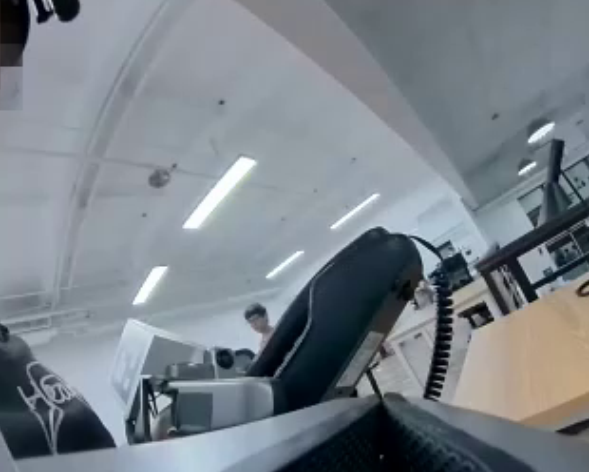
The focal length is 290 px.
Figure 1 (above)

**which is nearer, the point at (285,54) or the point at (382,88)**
point at (382,88)

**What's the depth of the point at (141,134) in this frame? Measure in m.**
2.89

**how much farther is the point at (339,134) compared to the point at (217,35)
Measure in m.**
1.52

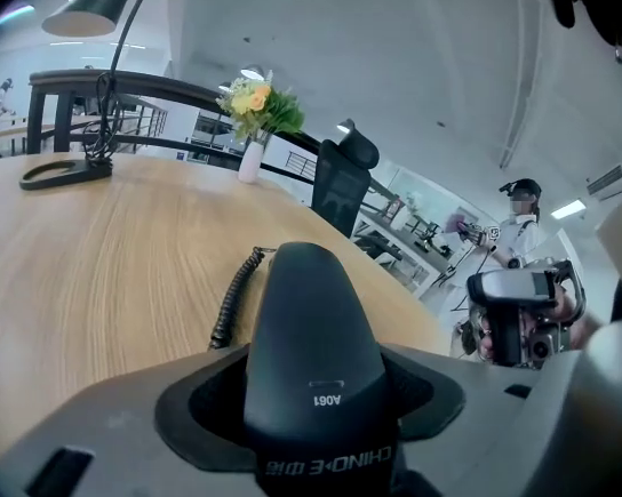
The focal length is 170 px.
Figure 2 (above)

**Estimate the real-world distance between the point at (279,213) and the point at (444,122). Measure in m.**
4.51

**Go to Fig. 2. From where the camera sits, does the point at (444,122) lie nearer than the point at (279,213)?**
nope

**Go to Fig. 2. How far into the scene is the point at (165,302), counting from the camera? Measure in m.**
0.11

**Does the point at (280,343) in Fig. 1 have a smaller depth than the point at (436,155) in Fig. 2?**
yep

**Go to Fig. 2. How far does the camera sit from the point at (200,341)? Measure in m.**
0.11

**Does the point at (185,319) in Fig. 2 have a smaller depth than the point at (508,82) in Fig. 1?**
yep

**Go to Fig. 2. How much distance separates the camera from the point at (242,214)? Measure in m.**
0.31

